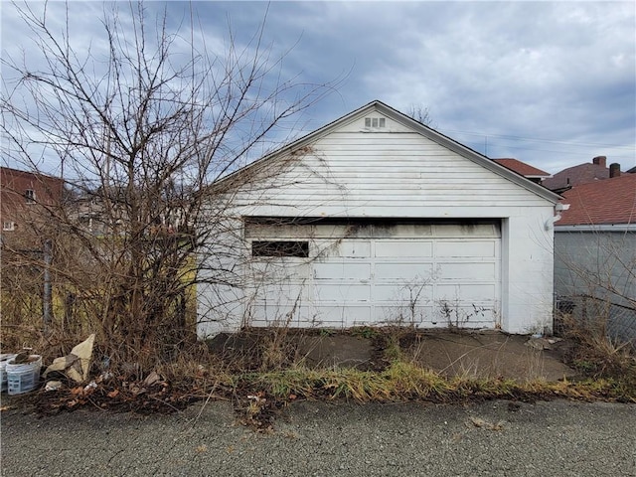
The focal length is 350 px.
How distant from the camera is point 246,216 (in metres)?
6.02

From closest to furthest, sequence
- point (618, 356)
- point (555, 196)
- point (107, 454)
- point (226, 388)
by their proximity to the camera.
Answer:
point (107, 454) → point (226, 388) → point (618, 356) → point (555, 196)

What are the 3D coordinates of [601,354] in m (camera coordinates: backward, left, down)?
(-4.88, -3.95, 1.61)

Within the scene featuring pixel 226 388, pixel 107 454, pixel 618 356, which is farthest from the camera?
pixel 618 356

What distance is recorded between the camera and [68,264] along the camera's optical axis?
424cm

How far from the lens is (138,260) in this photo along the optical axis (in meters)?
4.23

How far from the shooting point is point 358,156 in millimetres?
6984

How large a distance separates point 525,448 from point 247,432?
7.97 ft

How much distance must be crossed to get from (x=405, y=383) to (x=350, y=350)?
6.12 feet

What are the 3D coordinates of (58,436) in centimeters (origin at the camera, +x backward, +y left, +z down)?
(-307, 228, 174)

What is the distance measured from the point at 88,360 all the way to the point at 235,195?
2624mm

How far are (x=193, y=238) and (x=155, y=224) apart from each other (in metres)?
0.47

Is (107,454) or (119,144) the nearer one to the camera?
(107,454)

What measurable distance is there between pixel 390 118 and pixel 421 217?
6.84 feet

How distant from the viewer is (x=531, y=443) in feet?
10.1

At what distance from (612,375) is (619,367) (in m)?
0.14

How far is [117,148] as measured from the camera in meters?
4.21

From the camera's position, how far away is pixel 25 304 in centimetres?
483

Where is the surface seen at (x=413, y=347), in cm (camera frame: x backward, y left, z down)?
(-590, -161, 183)

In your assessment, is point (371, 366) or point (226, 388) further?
point (371, 366)

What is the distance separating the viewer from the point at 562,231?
341 inches

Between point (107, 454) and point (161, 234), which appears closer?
point (107, 454)

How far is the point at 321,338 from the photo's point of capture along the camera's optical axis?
21.2 ft
